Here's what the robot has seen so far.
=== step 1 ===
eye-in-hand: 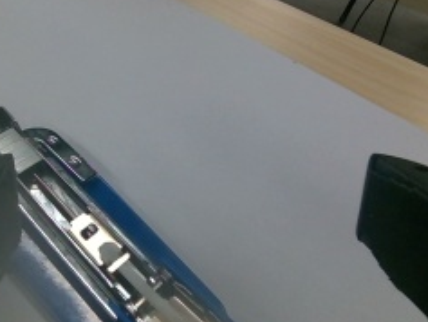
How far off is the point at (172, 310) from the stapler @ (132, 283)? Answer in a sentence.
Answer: The segment joining the stapler @ (132, 283) and the point at (172, 310) has a length of 1.6 cm.
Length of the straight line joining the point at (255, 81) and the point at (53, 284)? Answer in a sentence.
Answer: The real-world distance between the point at (255, 81) and the point at (53, 284) is approximately 17.2 cm.
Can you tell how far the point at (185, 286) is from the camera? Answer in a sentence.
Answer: Along the camera's viewing axis, the point at (185, 286) is 13.3 cm out.
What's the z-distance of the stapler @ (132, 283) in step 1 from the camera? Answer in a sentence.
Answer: From the lens, the stapler @ (132, 283) in step 1 is about 13.1 cm away.
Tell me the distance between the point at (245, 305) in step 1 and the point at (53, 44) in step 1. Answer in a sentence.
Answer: The segment joining the point at (245, 305) in step 1 and the point at (53, 44) in step 1 has a length of 20.6 cm.
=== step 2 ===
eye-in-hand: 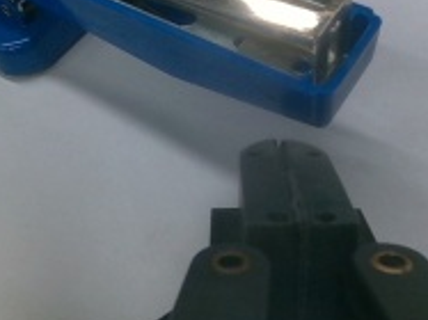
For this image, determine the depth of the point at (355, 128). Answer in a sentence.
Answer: In camera coordinates, the point at (355, 128) has a depth of 12.4 cm.
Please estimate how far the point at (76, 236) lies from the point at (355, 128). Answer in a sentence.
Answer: The estimated distance from the point at (355, 128) to the point at (76, 236) is 7.2 cm.
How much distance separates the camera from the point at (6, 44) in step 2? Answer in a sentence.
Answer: The point at (6, 44) in step 2 lies at roughly 13.6 cm from the camera.
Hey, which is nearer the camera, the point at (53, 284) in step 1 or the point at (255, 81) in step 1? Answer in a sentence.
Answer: Between the point at (53, 284) in step 1 and the point at (255, 81) in step 1, the one closer to the camera is the point at (53, 284) in step 1.
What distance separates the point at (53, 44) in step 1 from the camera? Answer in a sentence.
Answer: In camera coordinates, the point at (53, 44) in step 1 has a depth of 25.6 cm.
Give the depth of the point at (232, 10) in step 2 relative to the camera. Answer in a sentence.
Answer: The scene depth at the point at (232, 10) in step 2 is 9.6 cm.
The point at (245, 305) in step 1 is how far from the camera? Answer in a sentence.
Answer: The camera sees the point at (245, 305) in step 1 at a depth of 16.6 cm.
